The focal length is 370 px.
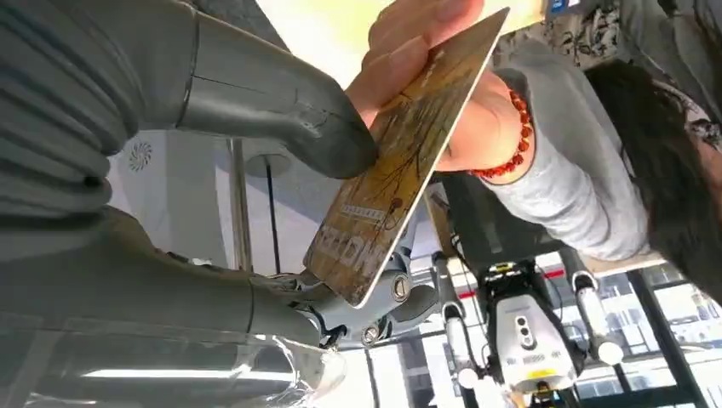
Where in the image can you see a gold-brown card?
(400, 161)

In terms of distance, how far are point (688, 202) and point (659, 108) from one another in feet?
0.56

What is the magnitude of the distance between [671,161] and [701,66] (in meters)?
0.21

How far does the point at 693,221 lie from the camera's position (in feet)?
1.85

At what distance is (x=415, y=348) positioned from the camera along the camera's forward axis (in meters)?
5.43

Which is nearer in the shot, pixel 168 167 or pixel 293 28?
pixel 293 28

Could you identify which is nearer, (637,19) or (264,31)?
(637,19)

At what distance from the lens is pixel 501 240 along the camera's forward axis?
102.8 centimetres

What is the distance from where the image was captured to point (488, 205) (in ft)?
3.43

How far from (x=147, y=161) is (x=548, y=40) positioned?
106.6 cm

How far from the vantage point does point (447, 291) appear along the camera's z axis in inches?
71.75

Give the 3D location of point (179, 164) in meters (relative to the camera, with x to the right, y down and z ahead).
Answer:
(-0.531, -0.123, 1.066)

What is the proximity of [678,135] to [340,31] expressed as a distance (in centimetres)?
56.8

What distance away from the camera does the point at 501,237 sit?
1029 mm

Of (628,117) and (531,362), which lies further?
(531,362)

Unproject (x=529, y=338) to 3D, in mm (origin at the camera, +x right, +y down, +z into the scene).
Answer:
(720, 570, 1574)

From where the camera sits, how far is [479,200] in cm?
105.3

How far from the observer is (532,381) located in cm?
153.6
